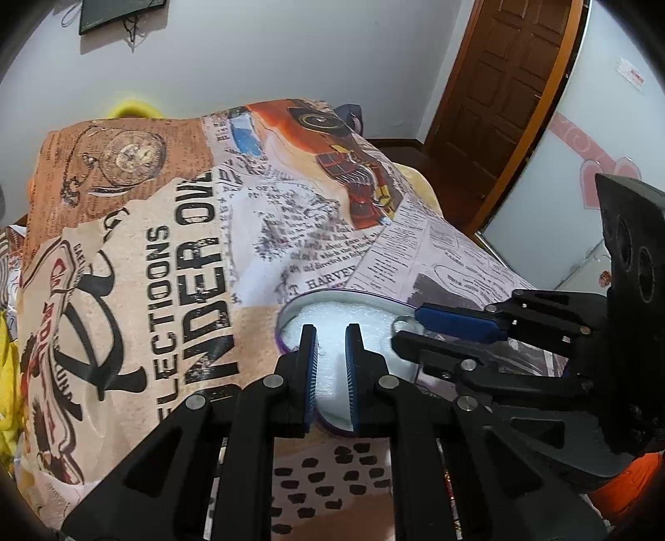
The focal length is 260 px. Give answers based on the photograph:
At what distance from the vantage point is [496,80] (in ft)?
3.611

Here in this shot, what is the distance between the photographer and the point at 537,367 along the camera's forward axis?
0.174 m

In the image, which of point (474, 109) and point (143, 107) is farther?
point (474, 109)

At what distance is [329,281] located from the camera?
22.0 centimetres

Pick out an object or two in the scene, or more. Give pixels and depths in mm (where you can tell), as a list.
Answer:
- purple-rimmed tin [287,312]: 165 mm
- bedspread [208,249]: 200 mm
- ring [407,319]
- wooden door [507,95]: 1095 mm

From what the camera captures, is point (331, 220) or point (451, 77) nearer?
point (331, 220)

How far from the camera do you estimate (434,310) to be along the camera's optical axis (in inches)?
5.62

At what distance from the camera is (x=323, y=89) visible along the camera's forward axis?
3.912 feet

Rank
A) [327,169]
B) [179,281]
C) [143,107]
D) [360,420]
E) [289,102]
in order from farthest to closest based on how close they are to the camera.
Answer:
[143,107] > [289,102] > [327,169] > [179,281] > [360,420]

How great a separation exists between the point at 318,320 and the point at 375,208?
0.203 metres

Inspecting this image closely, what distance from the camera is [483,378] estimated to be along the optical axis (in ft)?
0.282

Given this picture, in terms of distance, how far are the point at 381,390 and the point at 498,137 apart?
1.899 meters

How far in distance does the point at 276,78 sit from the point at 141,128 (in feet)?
3.129

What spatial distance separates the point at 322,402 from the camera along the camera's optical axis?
0.134 metres

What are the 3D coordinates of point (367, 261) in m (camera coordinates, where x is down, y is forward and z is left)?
(-0.006, 0.240, -0.032)

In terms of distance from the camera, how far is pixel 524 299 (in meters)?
0.125

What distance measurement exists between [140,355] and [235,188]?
7.43 inches

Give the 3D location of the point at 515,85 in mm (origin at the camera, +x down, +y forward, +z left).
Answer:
(-1187, 1006, -1185)
